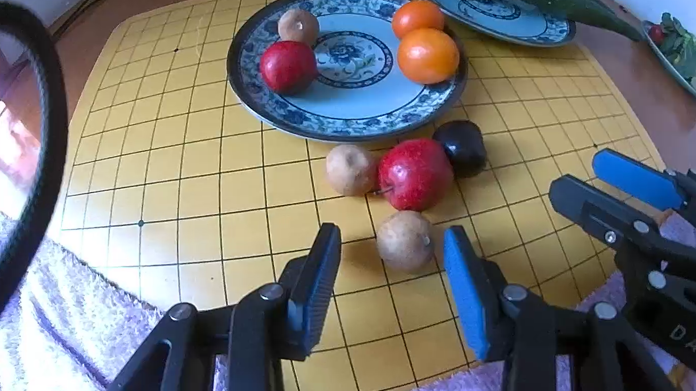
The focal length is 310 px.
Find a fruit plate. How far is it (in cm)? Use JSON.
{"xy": [358, 97], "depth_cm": 17.1}
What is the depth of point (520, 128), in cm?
18.3
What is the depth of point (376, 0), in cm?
22.0
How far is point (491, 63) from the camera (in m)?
0.214
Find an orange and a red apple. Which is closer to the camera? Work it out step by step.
Orange: at (427, 52), depth ≈ 16.2 cm
Red apple: at (415, 175), depth ≈ 12.2 cm
Depths: 12.2 < 16.2
Answer: red apple
